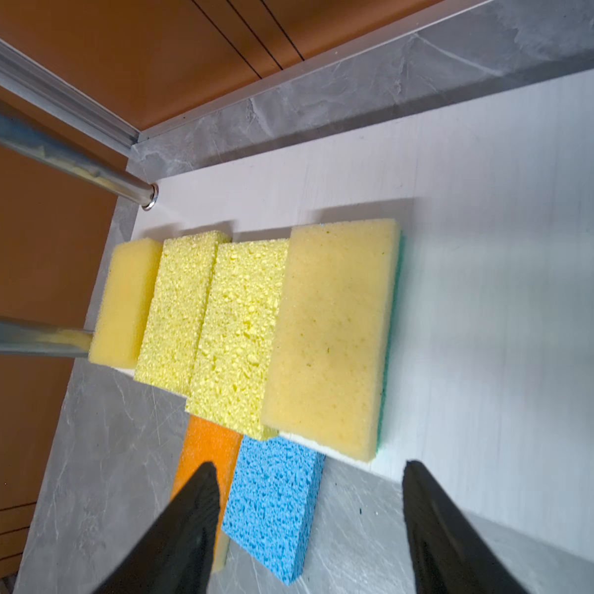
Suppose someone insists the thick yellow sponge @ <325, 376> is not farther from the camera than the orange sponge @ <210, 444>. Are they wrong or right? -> Right
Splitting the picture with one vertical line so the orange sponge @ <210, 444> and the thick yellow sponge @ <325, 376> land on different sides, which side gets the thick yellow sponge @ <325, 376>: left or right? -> Right
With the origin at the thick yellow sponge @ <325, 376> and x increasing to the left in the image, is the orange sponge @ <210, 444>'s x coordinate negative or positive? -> Positive
